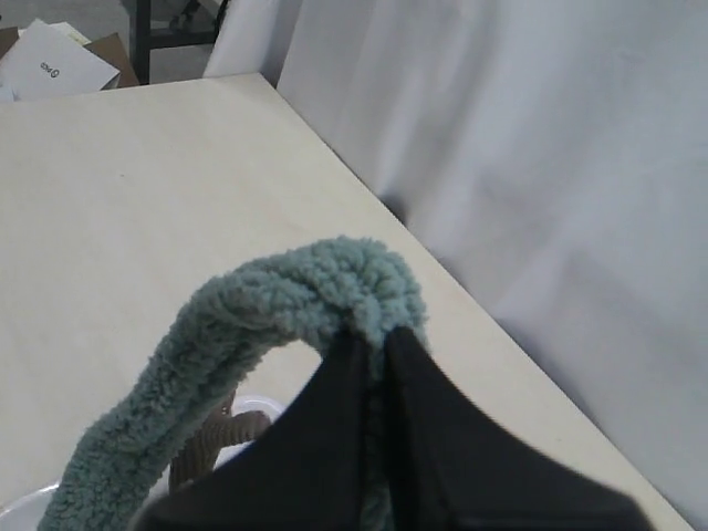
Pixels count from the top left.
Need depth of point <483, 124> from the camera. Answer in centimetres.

about 48.1 cm

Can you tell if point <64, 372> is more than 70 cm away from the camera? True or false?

false

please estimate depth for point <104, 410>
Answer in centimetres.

about 36.8 cm

